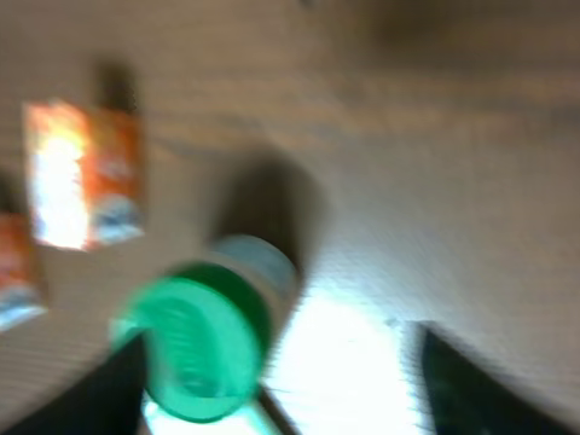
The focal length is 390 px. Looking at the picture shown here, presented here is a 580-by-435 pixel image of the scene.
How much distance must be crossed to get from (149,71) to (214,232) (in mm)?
106

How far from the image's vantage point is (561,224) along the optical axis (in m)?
0.20

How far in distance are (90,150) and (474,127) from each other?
0.20m

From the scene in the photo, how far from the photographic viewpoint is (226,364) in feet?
0.51

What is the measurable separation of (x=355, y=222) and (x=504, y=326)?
0.10m

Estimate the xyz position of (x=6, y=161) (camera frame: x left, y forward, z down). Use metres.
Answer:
(0.202, 0.270, -0.040)

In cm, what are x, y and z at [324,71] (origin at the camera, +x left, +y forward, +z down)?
(-1.8, 21.1, -7.8)

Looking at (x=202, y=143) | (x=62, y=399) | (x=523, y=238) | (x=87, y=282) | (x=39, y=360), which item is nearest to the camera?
(x=62, y=399)

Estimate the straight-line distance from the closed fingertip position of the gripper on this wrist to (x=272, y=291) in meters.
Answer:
0.09

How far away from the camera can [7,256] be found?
0.26 m

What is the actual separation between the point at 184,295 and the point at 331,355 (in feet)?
0.38

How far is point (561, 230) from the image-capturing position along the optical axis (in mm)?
198

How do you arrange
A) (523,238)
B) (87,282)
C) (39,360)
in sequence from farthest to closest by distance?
(39,360)
(87,282)
(523,238)

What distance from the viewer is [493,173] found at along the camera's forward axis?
20.1cm

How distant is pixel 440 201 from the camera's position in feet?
0.68

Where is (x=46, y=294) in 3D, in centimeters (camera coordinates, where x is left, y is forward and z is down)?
(17.9, 28.1, 5.6)

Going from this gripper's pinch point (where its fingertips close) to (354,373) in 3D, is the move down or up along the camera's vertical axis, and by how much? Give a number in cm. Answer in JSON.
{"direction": "down", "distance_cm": 5.9}

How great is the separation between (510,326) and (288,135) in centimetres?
15.8

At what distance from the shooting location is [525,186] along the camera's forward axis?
0.20 meters

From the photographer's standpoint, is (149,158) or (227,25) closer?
(227,25)

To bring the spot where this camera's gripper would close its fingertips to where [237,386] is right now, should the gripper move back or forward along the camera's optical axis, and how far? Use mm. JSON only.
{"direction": "forward", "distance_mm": 59}

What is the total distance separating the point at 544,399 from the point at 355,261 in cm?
12.3

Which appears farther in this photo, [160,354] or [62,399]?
[160,354]

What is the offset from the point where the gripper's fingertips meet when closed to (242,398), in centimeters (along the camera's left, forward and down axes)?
(1.6, 6.0, 3.7)

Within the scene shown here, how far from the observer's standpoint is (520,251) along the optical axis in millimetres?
204

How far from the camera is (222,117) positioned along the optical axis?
0.23 m

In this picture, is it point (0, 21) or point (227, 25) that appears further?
point (0, 21)
